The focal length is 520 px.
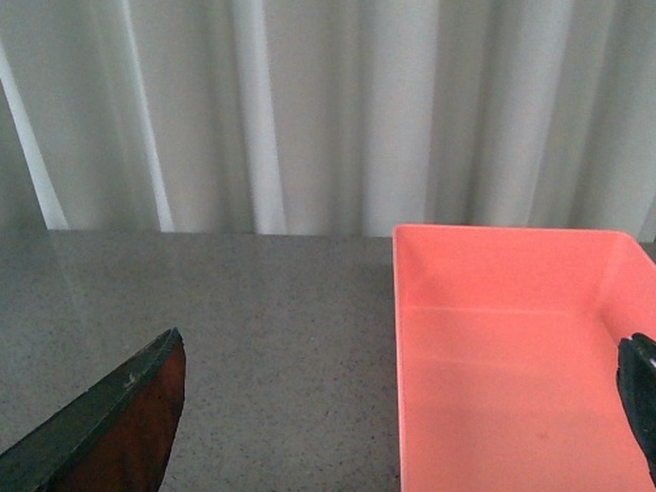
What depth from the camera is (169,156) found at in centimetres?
69.9

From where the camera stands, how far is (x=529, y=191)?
2.185ft

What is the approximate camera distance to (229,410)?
0.476 m

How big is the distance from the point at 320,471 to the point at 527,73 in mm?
485

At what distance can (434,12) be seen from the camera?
1.884ft

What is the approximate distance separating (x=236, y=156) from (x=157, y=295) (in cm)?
22.1

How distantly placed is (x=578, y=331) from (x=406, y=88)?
34.3 cm

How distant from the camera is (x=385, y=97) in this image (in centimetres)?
64.1

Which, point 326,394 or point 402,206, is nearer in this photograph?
point 326,394

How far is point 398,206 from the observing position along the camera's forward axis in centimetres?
71.9

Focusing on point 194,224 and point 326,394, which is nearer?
point 326,394

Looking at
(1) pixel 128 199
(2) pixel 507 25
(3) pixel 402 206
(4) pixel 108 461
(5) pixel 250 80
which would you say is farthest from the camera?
(1) pixel 128 199

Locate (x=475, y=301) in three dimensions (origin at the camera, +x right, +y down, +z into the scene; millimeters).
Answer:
(170, 64, 592)

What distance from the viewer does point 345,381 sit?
500 millimetres

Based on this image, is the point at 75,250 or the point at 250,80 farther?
the point at 75,250

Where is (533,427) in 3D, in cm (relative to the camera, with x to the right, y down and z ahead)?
(17.7, 15.6, 44.4)

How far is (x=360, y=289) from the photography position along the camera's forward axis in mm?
632

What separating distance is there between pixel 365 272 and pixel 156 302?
25.4 centimetres

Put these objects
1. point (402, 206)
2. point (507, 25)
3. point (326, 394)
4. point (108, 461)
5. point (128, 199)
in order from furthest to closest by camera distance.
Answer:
point (128, 199) → point (402, 206) → point (507, 25) → point (326, 394) → point (108, 461)

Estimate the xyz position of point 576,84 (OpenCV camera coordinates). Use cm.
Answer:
(29.9, -19.5, 60.6)

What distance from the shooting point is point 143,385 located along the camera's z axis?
0.279ft

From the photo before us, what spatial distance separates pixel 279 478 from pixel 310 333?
0.176 m

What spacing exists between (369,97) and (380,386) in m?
0.355
